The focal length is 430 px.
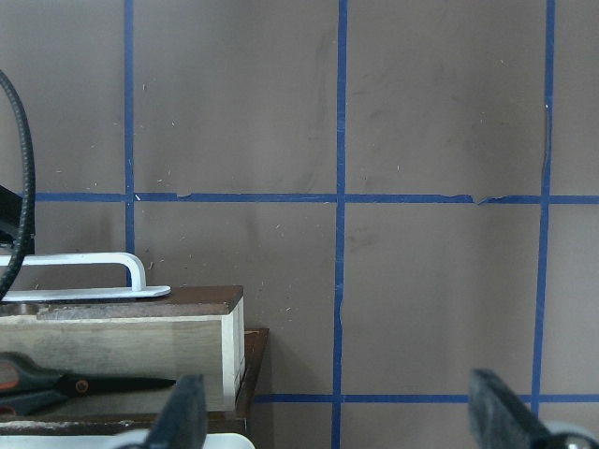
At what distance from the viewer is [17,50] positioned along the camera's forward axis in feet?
1.59

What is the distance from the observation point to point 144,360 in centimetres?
37.9

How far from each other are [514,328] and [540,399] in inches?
3.67

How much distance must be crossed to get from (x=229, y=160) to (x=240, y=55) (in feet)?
0.39

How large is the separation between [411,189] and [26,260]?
0.40 m

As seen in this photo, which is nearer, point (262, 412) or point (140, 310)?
point (140, 310)

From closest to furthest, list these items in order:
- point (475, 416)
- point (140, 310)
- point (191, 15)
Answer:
point (475, 416) < point (140, 310) < point (191, 15)

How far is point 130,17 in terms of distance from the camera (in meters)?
0.48

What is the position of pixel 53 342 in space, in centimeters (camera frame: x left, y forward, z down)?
(21.3, 37.4, 10.1)

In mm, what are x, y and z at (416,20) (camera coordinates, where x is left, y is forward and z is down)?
(-131, 487, -232)

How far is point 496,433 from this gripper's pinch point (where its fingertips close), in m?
0.06

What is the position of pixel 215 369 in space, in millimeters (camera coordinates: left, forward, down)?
(73, 373, 124)

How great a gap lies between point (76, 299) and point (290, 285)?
225 mm

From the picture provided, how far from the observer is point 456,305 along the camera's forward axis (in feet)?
1.67

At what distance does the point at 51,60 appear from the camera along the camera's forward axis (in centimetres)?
48.7

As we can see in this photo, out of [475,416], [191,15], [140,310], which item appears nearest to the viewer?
[475,416]

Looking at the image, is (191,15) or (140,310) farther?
(191,15)

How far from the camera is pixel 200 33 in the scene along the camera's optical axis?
48.7 cm

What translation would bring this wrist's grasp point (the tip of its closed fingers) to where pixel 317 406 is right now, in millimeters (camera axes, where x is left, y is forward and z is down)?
(-8, 354, 156)

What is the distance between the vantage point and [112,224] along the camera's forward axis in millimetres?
499

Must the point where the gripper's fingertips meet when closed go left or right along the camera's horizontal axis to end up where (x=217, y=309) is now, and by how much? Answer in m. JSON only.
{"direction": "left", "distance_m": 0.078}

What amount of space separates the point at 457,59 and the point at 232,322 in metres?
0.38

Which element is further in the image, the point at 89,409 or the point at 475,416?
the point at 89,409

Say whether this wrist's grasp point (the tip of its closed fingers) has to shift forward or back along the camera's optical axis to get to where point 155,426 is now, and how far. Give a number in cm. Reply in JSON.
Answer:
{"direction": "back", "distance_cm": 4.6}

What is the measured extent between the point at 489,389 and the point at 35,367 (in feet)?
1.25

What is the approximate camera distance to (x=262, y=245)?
0.50 m

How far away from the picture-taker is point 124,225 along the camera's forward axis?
0.50 meters
